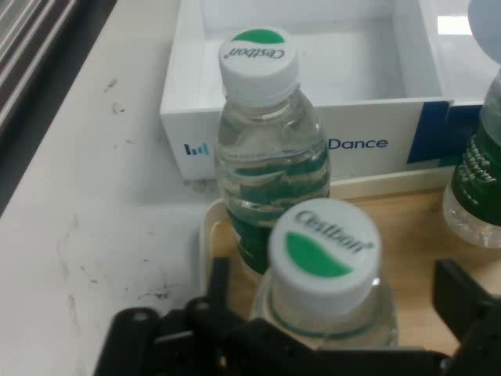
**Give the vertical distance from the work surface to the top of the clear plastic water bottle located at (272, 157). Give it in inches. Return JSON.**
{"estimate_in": 7.6}

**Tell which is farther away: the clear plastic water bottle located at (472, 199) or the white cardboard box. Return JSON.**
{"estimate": "white cardboard box"}

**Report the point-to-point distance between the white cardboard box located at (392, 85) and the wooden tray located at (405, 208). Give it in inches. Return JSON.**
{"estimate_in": 5.2}

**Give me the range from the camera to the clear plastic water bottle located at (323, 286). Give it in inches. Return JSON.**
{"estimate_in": 5.8}

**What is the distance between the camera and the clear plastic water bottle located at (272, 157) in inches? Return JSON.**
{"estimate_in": 8.5}

